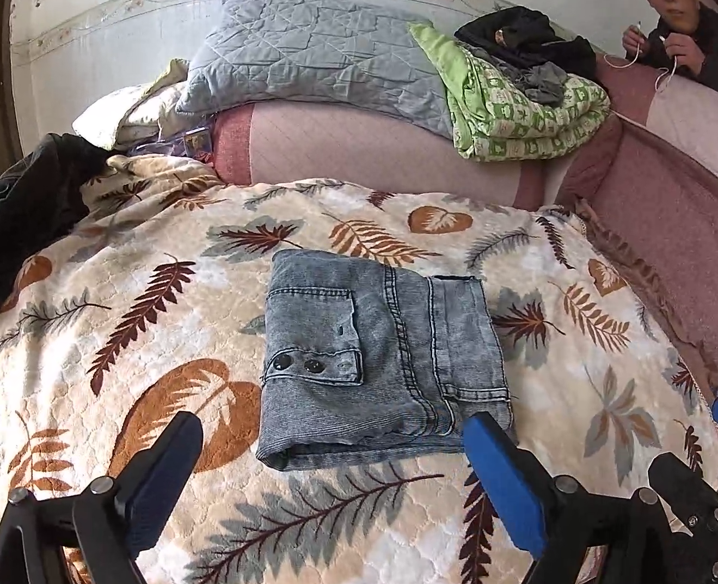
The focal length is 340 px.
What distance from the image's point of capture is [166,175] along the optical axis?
58.4 cm

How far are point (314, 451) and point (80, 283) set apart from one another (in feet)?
1.220

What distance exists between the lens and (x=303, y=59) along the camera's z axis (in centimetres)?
55.6

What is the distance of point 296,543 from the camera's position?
7.05 inches

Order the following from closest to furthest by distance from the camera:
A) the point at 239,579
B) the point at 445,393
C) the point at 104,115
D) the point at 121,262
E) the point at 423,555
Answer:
the point at 239,579, the point at 423,555, the point at 445,393, the point at 121,262, the point at 104,115

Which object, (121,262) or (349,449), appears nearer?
(349,449)

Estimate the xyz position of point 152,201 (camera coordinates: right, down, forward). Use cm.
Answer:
(-36.8, -17.3, 50.5)

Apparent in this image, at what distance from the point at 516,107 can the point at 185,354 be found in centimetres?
70.3

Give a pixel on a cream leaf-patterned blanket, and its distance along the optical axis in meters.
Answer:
(114, 340), 0.287 meters

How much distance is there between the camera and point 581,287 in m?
0.493

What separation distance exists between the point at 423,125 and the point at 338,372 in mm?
606

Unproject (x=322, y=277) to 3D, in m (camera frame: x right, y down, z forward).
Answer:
(-0.036, -0.015, 0.334)

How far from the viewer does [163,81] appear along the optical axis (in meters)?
0.596

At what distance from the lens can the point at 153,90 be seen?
1.901 feet

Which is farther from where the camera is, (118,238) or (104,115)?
(104,115)

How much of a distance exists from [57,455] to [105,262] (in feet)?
0.894

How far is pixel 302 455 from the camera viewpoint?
225 mm

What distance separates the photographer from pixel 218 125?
0.637 metres
